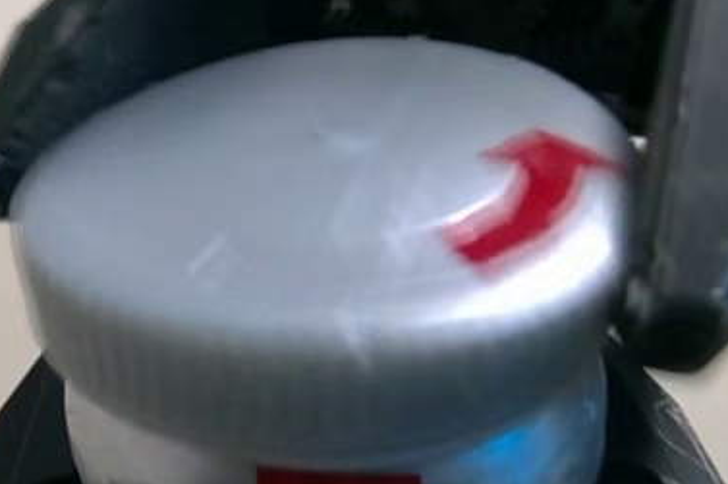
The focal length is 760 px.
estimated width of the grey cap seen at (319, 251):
5.3 cm
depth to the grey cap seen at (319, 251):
6.3 cm
